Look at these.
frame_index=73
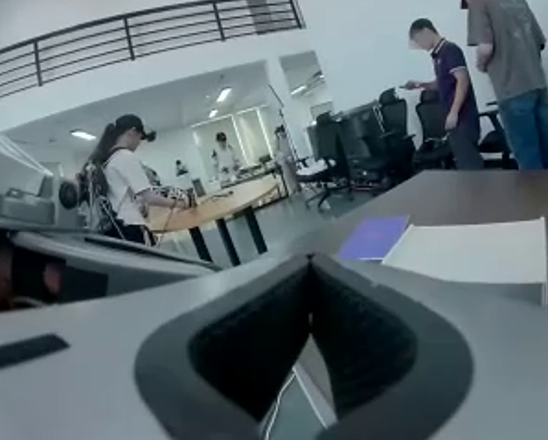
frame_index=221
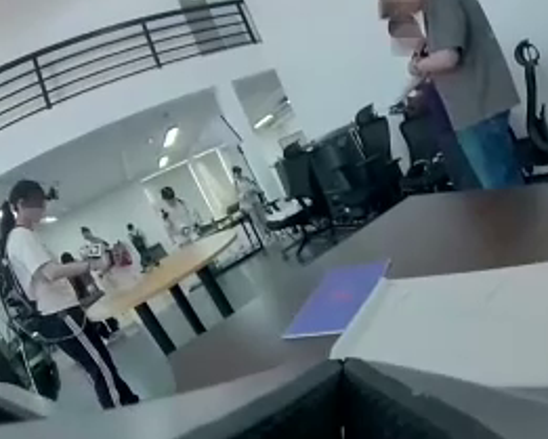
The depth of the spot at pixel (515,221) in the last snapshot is 0.47 meters.
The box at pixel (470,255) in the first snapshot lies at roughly 0.38 meters from the camera.
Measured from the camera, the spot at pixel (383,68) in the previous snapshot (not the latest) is 3.01 meters away.
